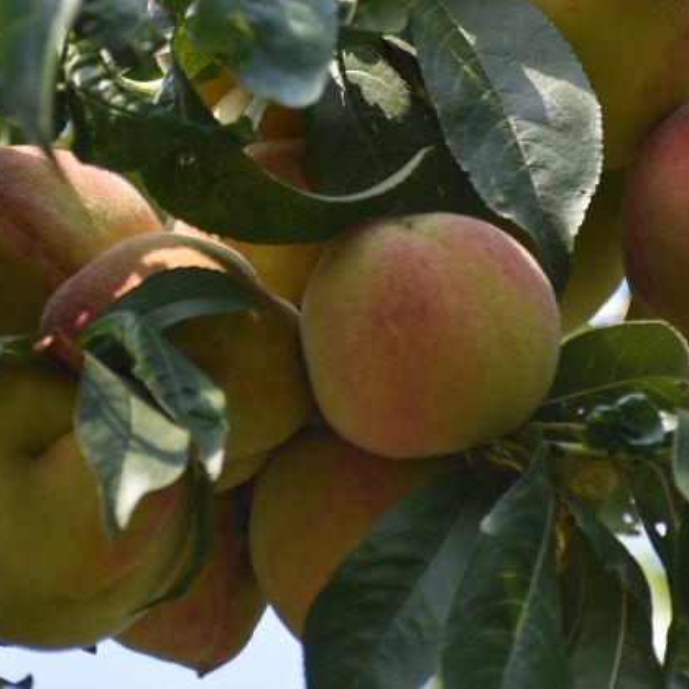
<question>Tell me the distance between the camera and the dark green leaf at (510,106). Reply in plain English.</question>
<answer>I'd say 29.5 in.</answer>
